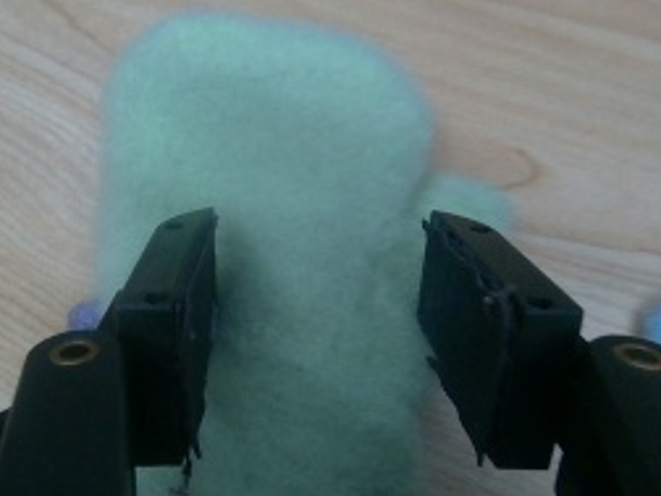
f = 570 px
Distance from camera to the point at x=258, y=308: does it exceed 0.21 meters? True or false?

false

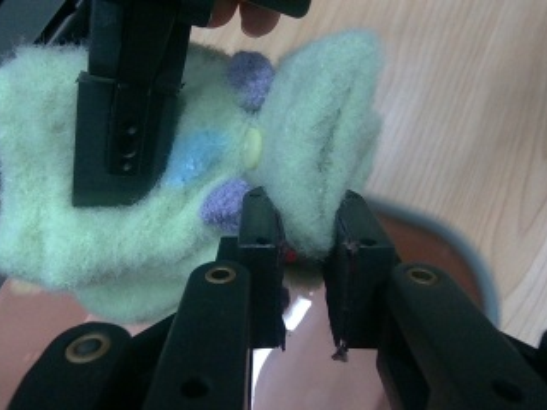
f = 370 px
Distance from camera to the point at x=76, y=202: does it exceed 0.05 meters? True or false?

true

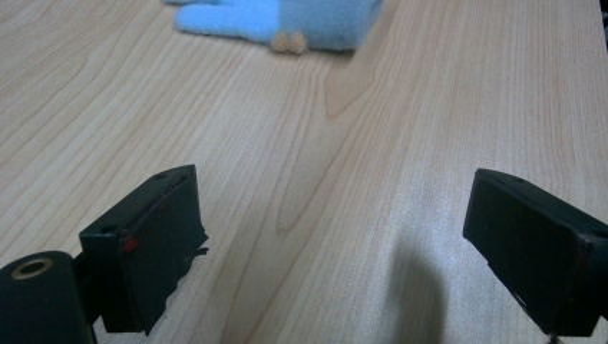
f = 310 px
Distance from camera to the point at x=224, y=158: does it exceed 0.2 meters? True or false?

false

